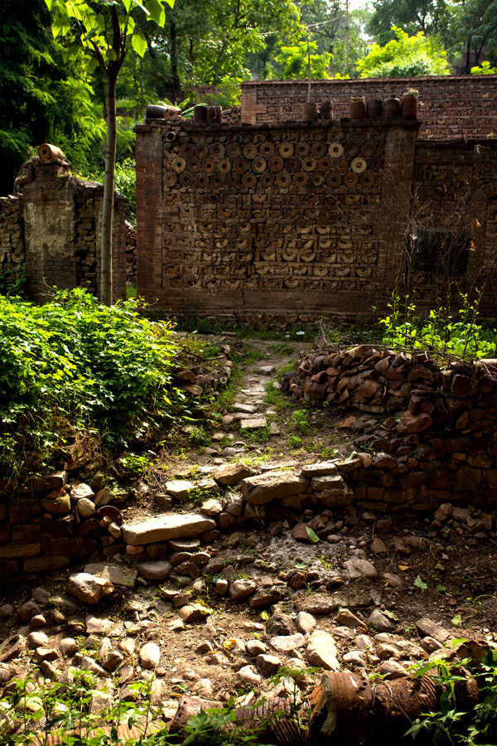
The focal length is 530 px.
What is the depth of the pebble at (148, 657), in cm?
310.7
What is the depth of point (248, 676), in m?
2.88
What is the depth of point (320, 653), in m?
3.02
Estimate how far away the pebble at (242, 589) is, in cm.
363.5
